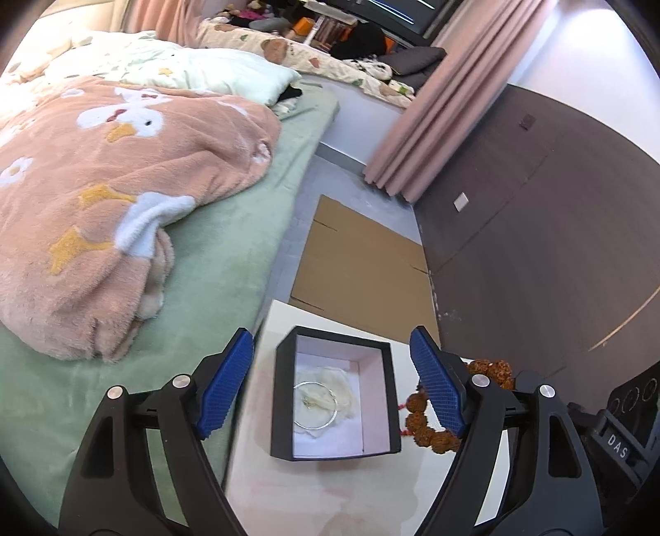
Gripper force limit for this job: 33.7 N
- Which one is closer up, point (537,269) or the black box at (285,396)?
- The black box at (285,396).
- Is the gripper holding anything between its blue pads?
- No, nothing is gripped between the pads.
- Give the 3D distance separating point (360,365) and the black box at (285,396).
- 11.4 cm.
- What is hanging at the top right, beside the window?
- A pink curtain
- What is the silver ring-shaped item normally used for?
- Wearing as jewellery
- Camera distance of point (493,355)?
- 74.0 cm.
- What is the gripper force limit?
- 33.7 N
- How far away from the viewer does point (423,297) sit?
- 117.6 cm.
